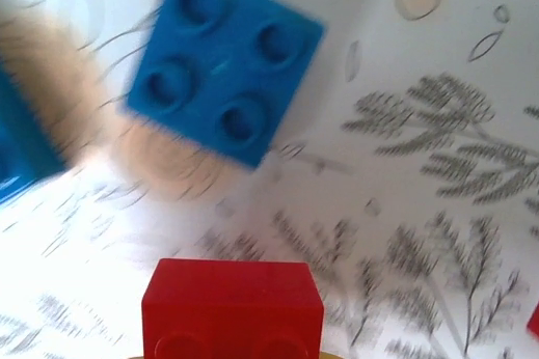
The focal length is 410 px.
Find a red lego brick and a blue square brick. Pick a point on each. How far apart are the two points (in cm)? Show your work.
Red lego brick: at (233, 328), depth ≈ 7.6 cm
Blue square brick: at (225, 60), depth ≈ 7.9 cm
Offset in the image plane ≈ 5.1 cm
Depth offset = 7.9 - 7.6 = 0.3 cm
Straight-line distance = √(offset in the image plane² + depth offset²) = √(5.1² + 0.3²) = 5.1 cm
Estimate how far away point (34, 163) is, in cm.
9.3
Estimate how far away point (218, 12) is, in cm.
7.5
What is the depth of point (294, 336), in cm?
7.5
